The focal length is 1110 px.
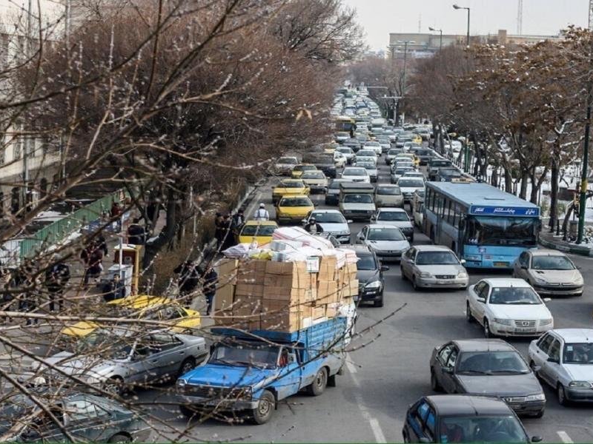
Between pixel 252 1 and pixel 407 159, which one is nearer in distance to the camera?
pixel 252 1

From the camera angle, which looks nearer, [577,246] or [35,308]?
[35,308]

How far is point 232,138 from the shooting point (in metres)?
30.0

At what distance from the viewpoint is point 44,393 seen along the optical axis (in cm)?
842

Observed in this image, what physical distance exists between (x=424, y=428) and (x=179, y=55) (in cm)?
810

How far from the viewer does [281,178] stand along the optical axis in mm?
48180

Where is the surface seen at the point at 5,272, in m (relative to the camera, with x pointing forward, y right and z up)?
(8.52, -2.21, -0.39)

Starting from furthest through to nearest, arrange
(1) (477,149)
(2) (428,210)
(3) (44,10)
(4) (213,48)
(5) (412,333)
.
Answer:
(1) (477,149)
(2) (428,210)
(3) (44,10)
(5) (412,333)
(4) (213,48)

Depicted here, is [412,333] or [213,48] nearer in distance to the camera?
[213,48]

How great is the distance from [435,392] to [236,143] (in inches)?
474

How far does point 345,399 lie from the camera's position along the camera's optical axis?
19065mm

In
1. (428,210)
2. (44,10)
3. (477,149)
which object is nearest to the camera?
(44,10)

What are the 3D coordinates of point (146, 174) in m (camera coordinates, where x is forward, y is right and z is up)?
(6.42, -0.86, 0.28)

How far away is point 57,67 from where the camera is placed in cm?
2662

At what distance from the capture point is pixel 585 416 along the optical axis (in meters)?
18.1

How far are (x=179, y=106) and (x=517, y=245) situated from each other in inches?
1062

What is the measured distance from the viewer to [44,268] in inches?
262

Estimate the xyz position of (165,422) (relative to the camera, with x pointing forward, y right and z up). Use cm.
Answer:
(735, -86, -132)

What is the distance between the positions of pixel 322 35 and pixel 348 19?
3140mm

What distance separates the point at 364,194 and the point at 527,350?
84.3 ft

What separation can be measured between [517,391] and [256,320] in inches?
410

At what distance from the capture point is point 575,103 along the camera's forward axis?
40.0 m

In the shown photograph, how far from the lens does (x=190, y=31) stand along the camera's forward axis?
7724mm
